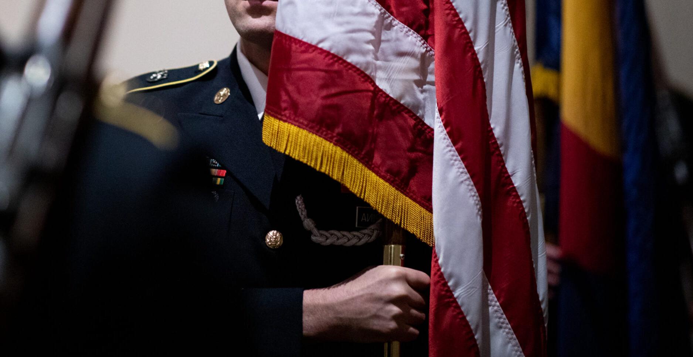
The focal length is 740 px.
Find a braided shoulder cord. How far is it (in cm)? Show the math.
Position in the image: (337, 234)
Endpoints: (301, 220), (374, 240)
Size in the image = √((374 − 301)² + (240 − 220)²) = 76 px
Actual size ≈ 8.1 cm
Distance = focal length × actual size ÷ size in the image = 740 × 8.1 ÷ 76 = 78.9 cm
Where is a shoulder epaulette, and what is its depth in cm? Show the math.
Position in the image: (171, 77)
Endpoints: (128, 86), (216, 65)
Size in the image = √((216 − 128)² + (86 − 65)²) = 90 px
Actual size ≈ 10.9 cm
Distance = focal length × actual size ÷ size in the image = 740 × 10.9 ÷ 90 = 89.6 cm
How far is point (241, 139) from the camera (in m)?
0.817
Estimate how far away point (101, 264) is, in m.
0.498
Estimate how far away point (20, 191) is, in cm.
41.6
